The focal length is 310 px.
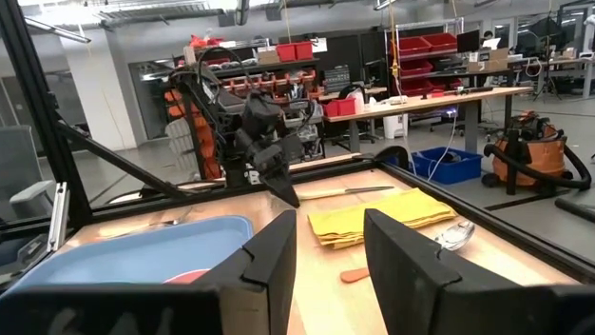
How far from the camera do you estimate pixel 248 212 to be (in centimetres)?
63.4

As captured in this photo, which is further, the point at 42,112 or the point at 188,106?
the point at 188,106

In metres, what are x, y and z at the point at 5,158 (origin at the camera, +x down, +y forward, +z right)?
(-0.054, 1.836, -1.755)

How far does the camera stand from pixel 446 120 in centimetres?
456.7

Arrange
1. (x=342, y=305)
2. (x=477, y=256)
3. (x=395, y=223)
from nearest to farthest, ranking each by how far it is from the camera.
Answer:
1. (x=395, y=223)
2. (x=342, y=305)
3. (x=477, y=256)

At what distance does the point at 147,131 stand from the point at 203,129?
126.14 inches

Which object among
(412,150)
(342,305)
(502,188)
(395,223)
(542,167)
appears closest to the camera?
(395,223)

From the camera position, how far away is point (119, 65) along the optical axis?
4.879m

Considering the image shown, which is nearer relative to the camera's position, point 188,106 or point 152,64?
point 188,106

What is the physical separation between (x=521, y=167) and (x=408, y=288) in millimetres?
2674

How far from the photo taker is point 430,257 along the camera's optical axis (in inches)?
2.72

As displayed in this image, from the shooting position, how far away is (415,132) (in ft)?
14.071

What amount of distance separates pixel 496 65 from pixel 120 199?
4051mm

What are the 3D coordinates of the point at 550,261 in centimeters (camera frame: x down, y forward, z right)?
(10.9, 35.4, 29.6)

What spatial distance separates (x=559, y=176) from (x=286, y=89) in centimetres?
211.0

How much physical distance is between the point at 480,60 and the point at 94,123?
5572 millimetres

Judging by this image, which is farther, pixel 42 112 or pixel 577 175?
pixel 577 175

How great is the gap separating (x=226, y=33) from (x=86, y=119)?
2627 millimetres

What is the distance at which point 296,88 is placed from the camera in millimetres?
2223

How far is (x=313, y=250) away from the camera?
18.01 inches

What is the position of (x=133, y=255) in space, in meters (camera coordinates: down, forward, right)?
(0.148, 0.515, -0.276)

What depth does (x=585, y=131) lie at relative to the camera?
3.393 meters

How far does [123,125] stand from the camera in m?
4.981
